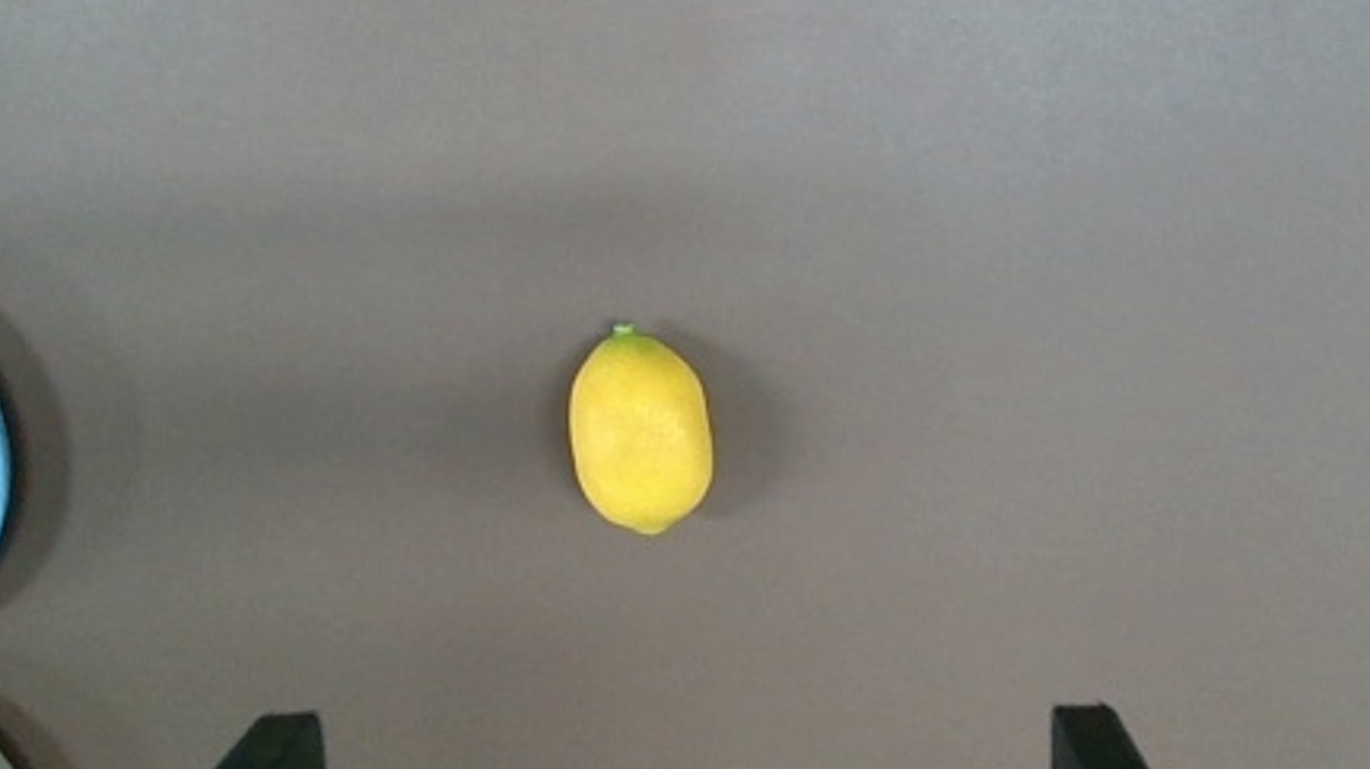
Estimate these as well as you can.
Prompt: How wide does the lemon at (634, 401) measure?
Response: 5.9 cm

